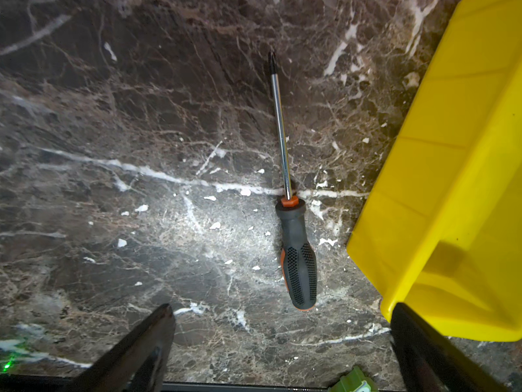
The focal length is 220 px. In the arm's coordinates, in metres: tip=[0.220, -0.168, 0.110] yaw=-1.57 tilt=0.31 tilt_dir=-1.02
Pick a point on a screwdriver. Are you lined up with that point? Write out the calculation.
Screwdriver: at (299, 271)
Spot straight below the gripper: (249, 218)
Gap right in the picture ≈ 0.035 m
Gap up in the picture ≈ -0.035 m
Picture right, in the arm's axes = (cos(yaw), sin(yaw)) = (cos(-1.57), sin(-1.57)) = (0.001, -1.000)
Picture up, in the arm's axes = (-sin(yaw), cos(yaw)) = (1.000, 0.001)
Move = gap right × picture right + gap up × picture up = 0.035 × (0.001, -1.000) + (-0.035) × (1.000, 0.001) = (-0.035, -0.035) m
New position = tip + move = (0.220, -0.168) + (-0.035, -0.035) = (0.185, -0.203) m
Length of the move = √((-0.035)² + (-0.035)²) = 0.049 m
Lined up (within 0.02 m)? 0.049 ≥ 0.02, so no
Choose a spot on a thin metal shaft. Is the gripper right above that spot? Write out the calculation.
Thin metal shaft: at (273, 64)
Spot straight below the gripper: (249, 218)
Gap right in the picture ≈ 0.021 m
Gap up in the picture ≈ 0.109 m
Picture right, in the arm's axes = (cos(yaw), sin(yaw)) = (cos(-1.57), sin(-1.57)) = (0.001, -1.000)
Picture up, in the arm's axes = (-sin(yaw), cos(yaw)) = (1.000, 0.001)
Move = gap right × picture right + gap up × picture up = 0.021 × (0.001, -1.000) + 0.109 × (1.000, 0.001) = (0.109, -0.021) m
New position = tip + move = (0.220, -0.168) + (0.109, -0.021) = (0.329, -0.189) m
Length of the move = √(0.109² + (-0.021)²) = 0.111 m
Lined up (within 0.02 m)? 0.111 ≥ 0.02, so no
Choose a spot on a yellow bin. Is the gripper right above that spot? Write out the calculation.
Yellow bin: at (477, 226)
Spot straight below the gripper: (249, 218)
Gap right in the picture ≈ 0.262 m
Gap up in the picture ≈ -0.037 m
Picture right, in the arm's axes = (cos(yaw), sin(yaw)) = (cos(-1.57), sin(-1.57)) = (0.001, -1.000)
Picture up, in the arm's axes = (-sin(yaw), cos(yaw)) = (1.000, 0.001)
Move = gap right × picture right + gap up × picture up = 0.262 × (0.001, -1.000) + (-0.037) × (1.000, 0.001) = (-0.037, -0.262) m
New position = tip + move = (0.220, -0.168) + (-0.037, -0.262) = (0.183, -0.430) m
Length of the move = √((-0.037)² + (-0.262)²) = 0.265 m
Lined up (within 0.02 m)? 0.265 ≥ 0.02, so no
